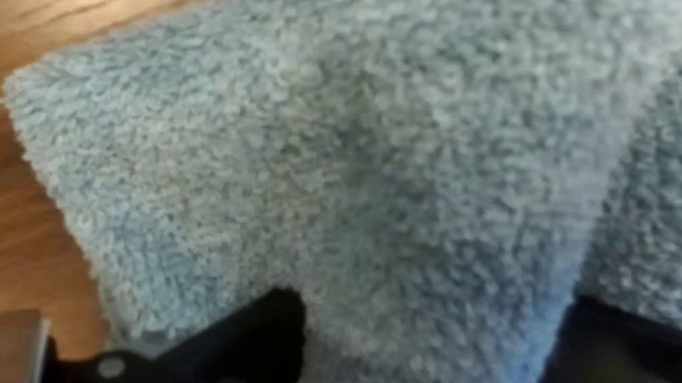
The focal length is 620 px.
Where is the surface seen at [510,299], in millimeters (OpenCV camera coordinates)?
(33, 21, 123)

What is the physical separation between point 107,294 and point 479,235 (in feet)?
0.280

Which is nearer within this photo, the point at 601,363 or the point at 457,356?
the point at 601,363

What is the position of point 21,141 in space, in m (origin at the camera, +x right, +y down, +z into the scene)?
(-0.073, -0.011, 0.137)

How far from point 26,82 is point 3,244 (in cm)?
4.3

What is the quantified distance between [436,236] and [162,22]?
2.94 inches

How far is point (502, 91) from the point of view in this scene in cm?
11.3

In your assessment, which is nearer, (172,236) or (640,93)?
(640,93)

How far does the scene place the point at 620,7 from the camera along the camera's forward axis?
11.1 centimetres

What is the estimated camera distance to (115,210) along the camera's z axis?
0.447 ft

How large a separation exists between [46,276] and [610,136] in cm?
13.2

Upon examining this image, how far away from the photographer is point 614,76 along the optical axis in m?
0.113

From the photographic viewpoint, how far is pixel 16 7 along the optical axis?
0.451ft

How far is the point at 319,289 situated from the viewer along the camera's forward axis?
0.440 feet

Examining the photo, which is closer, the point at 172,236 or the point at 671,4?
the point at 671,4

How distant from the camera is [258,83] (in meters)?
0.125

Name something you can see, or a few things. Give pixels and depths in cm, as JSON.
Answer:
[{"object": "towel", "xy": [351, 150], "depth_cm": 12.4}]

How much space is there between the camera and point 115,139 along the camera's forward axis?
0.433ft
